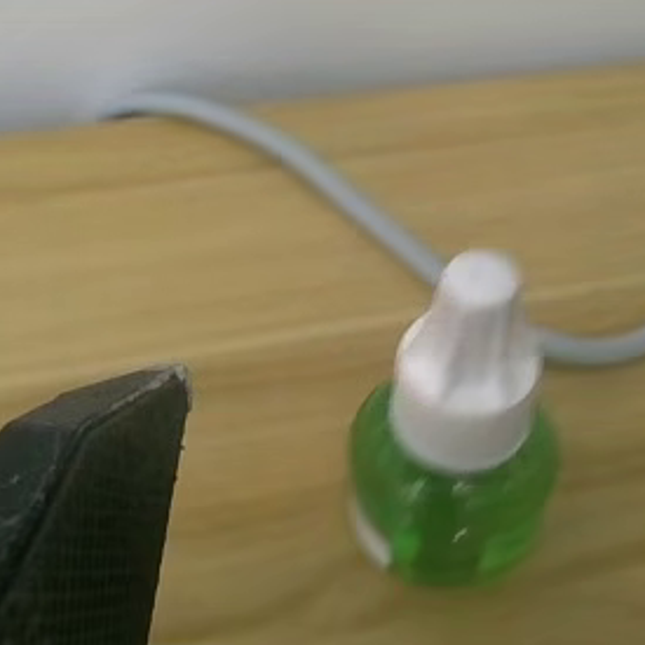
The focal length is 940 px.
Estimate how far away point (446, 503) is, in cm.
15.1
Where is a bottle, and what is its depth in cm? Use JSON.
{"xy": [449, 442], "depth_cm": 14.4}
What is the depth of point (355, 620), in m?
0.163
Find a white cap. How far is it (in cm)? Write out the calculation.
Position in the image: (470, 355)
Opposite edges: (399, 351), (541, 372)
Size in pixels = sqrt((541 - 399)**2 + (372 - 351)**2) = 144 px
Actual size ~ 2.2 cm
Distance from the camera = focal length * actual size / size in pixels = 940 * 2.2 / 144 = 14.4 cm
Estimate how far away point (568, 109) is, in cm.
30.5
